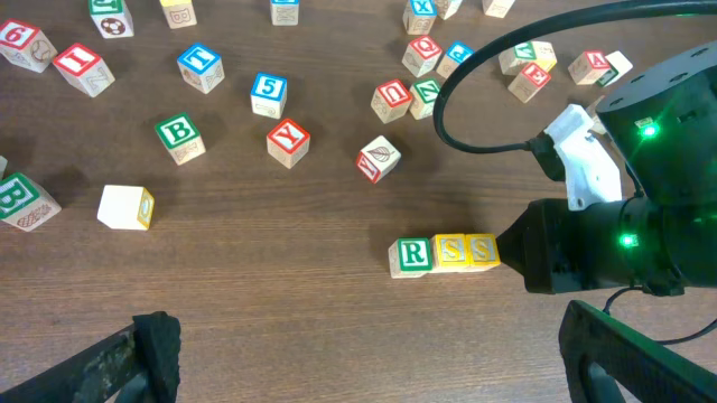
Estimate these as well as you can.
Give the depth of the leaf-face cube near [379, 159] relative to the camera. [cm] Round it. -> 35 centimeters
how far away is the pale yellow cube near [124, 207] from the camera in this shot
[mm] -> 293 millimeters
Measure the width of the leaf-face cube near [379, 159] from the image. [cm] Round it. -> 4 centimeters
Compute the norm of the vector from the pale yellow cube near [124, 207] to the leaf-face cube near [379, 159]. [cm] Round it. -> 22 centimeters
